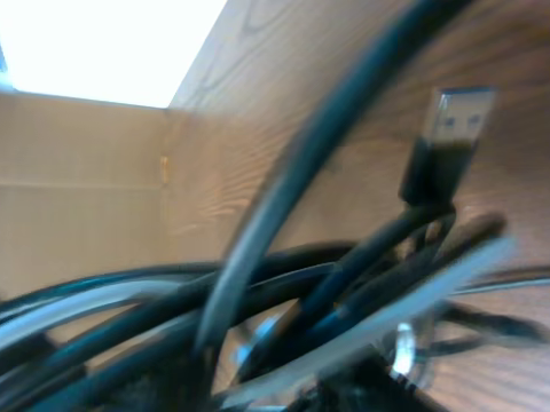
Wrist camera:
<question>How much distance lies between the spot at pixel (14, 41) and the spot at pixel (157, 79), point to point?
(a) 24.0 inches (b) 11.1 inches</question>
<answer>(b) 11.1 inches</answer>
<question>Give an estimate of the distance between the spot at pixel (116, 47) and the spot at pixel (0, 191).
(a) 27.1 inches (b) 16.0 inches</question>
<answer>(b) 16.0 inches</answer>
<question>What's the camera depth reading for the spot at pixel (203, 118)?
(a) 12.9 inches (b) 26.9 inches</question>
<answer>(b) 26.9 inches</answer>
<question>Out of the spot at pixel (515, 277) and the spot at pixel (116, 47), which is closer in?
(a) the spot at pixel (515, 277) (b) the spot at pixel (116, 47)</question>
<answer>(a) the spot at pixel (515, 277)</answer>
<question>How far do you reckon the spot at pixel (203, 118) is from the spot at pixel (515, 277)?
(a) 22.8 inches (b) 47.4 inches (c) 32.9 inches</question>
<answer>(a) 22.8 inches</answer>
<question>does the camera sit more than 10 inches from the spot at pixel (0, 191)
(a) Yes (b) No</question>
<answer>(a) Yes</answer>
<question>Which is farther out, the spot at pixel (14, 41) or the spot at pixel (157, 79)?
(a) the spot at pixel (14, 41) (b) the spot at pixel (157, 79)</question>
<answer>(b) the spot at pixel (157, 79)</answer>
